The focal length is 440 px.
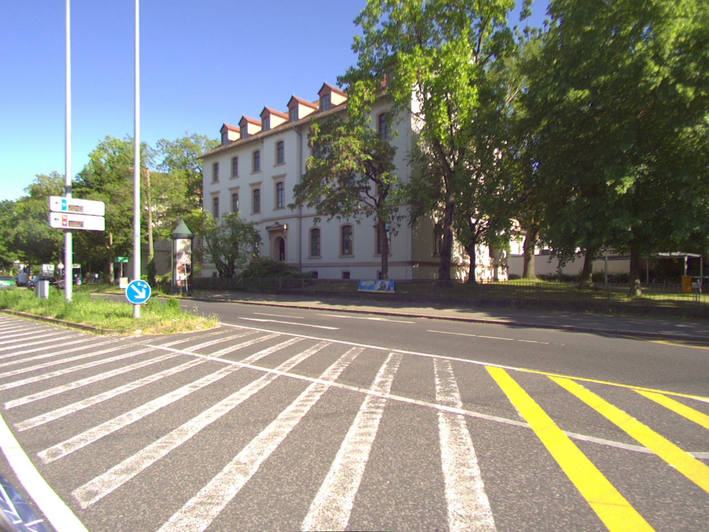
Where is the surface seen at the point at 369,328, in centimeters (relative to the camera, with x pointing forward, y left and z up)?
(1289, -44, -178)

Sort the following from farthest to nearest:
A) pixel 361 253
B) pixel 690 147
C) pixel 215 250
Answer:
pixel 215 250 → pixel 361 253 → pixel 690 147

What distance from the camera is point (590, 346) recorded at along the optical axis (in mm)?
9538

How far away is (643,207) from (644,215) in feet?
3.92

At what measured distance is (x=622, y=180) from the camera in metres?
15.1

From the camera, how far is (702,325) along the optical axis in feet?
42.3

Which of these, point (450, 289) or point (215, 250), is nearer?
point (450, 289)

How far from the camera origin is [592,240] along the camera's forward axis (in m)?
16.5

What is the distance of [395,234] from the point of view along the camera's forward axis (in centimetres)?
3058

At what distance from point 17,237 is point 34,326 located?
62.5 metres

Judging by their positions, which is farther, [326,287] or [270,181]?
[270,181]

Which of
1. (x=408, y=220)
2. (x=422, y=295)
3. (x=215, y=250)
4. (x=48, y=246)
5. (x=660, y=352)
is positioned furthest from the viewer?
(x=48, y=246)

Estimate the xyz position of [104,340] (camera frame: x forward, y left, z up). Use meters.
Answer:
(9.71, 5.54, -1.60)

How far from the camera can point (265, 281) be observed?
104 feet

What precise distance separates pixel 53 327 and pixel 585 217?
704 inches

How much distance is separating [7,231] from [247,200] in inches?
2097

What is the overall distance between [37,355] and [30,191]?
215 ft

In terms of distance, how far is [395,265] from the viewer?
30351 millimetres

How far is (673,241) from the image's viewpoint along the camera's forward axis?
1507 centimetres

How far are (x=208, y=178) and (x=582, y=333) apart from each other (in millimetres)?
41939

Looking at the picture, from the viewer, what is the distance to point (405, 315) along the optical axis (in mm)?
17456

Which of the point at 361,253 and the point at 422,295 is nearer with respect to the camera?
the point at 422,295

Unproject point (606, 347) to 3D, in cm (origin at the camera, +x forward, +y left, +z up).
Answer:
(961, -544, -170)
